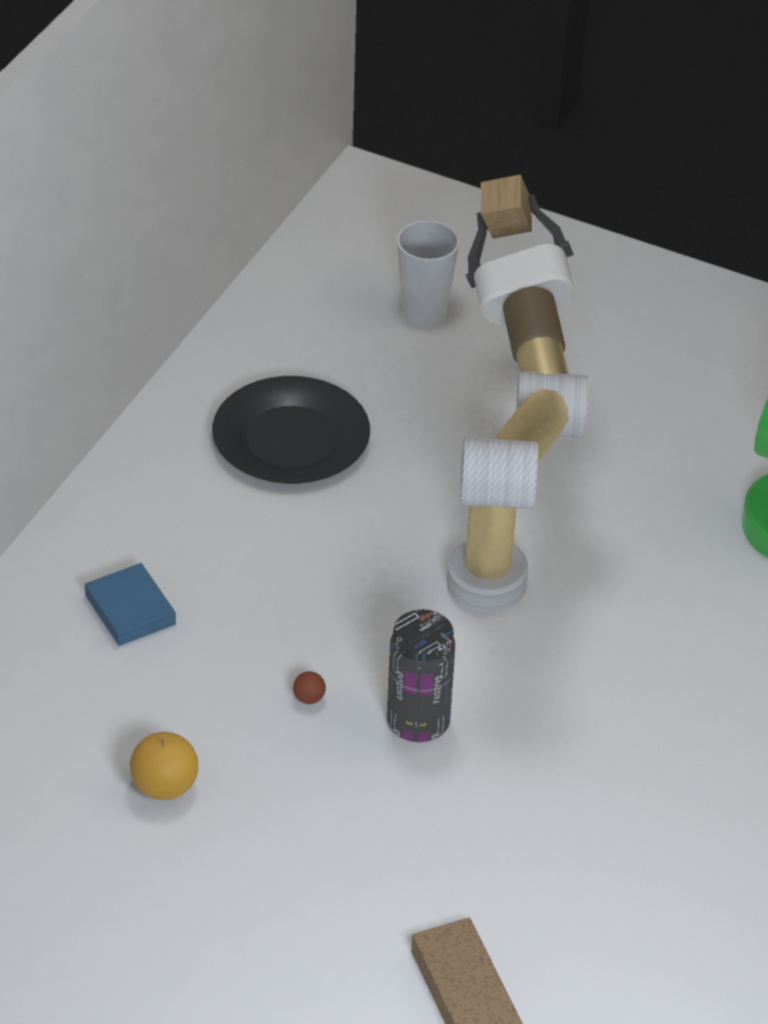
Q: What distance is the jar at x=420, y=675 from the camera at? Reply in plain English.
A: Roughly 8.8 ft from the viewpoint.
Q: How far away does the ball at x=309, y=687 sit from the point where this was shot? Reply in plain English.
A: Close to 9.1 ft.
Q: please estimate depth for the point at x=479, y=281
Reply in plain English.
A: Approximately 9.6 ft.
